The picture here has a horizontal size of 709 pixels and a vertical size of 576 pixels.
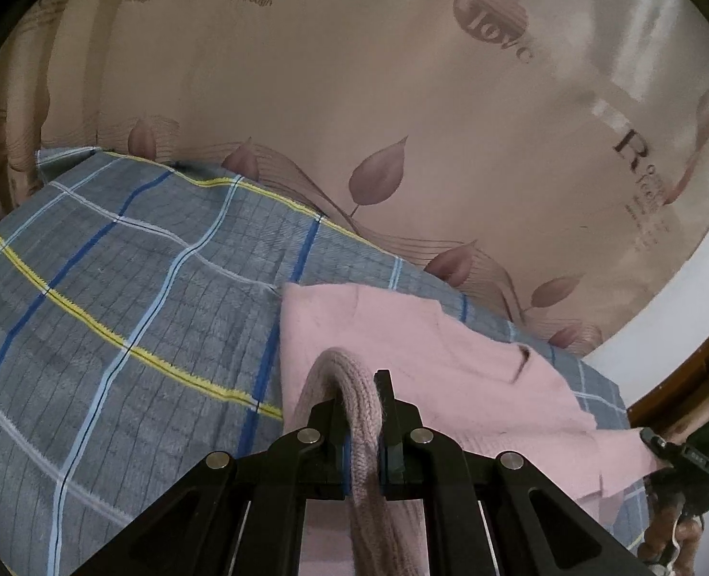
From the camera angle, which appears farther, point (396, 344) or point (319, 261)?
point (319, 261)

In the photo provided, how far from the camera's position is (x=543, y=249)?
309mm

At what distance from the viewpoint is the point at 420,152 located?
28.2 cm

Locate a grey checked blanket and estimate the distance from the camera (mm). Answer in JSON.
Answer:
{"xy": [122, 287], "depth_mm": 181}

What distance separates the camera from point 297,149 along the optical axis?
0.961ft

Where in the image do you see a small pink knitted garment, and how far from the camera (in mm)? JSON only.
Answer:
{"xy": [438, 359], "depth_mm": 276}

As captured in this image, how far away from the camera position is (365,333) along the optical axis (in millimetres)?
259

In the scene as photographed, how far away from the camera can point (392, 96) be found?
24.2 cm

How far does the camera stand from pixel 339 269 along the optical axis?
31.1 centimetres

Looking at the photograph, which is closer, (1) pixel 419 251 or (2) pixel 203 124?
(2) pixel 203 124

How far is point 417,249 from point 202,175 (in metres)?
0.286

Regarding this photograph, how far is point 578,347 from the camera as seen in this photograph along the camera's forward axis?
434 millimetres

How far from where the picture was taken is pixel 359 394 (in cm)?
9.6

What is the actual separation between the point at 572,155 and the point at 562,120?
40 mm

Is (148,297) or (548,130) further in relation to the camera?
(548,130)

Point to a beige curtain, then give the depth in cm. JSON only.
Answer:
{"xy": [409, 96], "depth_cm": 23.9}

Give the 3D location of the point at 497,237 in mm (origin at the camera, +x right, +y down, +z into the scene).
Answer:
(172, -62, 323)

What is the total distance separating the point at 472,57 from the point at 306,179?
8.88 inches

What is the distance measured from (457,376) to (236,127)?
357 millimetres

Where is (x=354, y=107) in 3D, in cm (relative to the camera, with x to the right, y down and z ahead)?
(-0.1, -18.1, 25.5)
